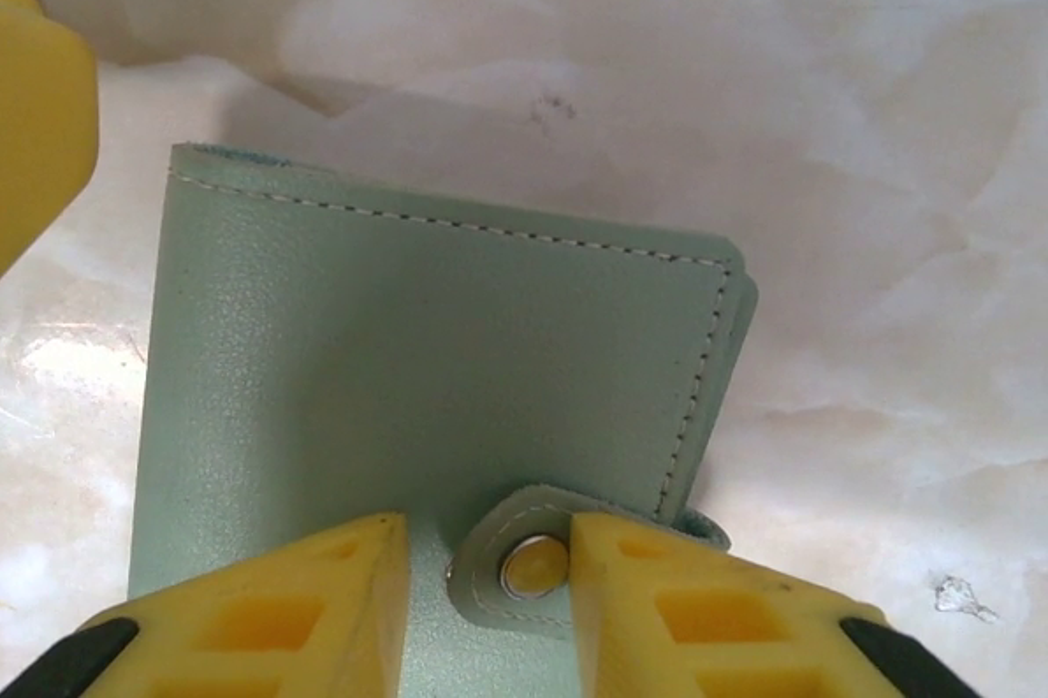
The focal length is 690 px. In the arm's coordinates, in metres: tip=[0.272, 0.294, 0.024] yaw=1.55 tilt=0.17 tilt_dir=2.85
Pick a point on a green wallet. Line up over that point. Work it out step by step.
Green wallet: pixel (482, 371)
Going straight down, the gripper lands at: (490, 544)
Error right in the picture: about -0.001 m
Error up in the picture: about 0.026 m
Picture right, in the arm's axes = (cos(yaw), sin(yaw)) = (cos(1.55), sin(1.55)) = (0.021, 1.000)
Picture up, in the arm's axes = (-sin(yaw), cos(yaw)) = (-1.000, 0.021)
Move = error right * picture right + error up * picture up = -0.001 * (0.021, 1.000) + 0.026 * (-1.000, 0.021) = (-0.026, 0.000) m
Target = tip + move = (0.272, 0.294) + (-0.026, 0.000) = (0.246, 0.294) m
Length of the move = sqrt((-0.026)^2 + 0.000^2) = 0.026 m
Lined up to begin with (within 0.02 m)? 0.026 >= 0.02, so no
